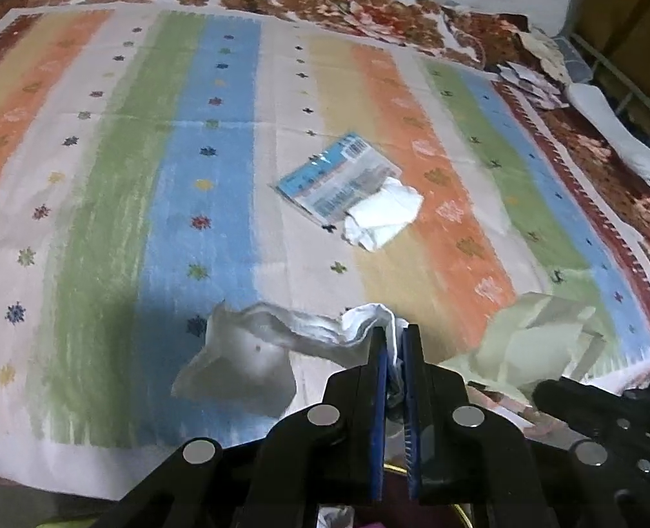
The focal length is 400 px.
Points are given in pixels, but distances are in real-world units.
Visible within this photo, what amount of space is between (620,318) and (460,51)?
85.7cm

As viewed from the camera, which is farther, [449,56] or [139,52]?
[449,56]

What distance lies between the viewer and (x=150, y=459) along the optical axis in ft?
0.87

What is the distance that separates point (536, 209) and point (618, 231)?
0.23 m

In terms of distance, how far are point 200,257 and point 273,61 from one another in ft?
1.47

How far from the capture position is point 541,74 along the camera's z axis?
40.30 inches

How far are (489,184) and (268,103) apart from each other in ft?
1.25

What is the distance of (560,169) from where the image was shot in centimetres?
73.6

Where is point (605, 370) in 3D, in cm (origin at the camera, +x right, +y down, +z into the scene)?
(38.7, 15.9, 44.1)

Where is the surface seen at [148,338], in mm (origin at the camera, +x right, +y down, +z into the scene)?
(-156, 65, 319)

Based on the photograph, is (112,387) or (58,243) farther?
(58,243)

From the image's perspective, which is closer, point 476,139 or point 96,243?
point 96,243

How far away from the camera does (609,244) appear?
59.5 cm

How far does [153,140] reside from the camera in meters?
0.46

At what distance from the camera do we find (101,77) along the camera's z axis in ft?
1.66

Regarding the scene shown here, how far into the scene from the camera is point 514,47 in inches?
40.72

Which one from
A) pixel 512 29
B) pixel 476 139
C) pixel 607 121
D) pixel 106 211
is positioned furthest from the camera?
pixel 512 29

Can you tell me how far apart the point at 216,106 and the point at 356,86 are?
0.28 meters

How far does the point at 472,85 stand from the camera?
865 mm

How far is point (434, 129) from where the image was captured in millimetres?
666

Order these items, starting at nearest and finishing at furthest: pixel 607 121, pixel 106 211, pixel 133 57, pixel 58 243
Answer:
pixel 58 243
pixel 106 211
pixel 133 57
pixel 607 121

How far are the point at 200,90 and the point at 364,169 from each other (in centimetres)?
28.4

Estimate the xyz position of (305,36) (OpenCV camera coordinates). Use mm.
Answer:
(-58, -489, 760)
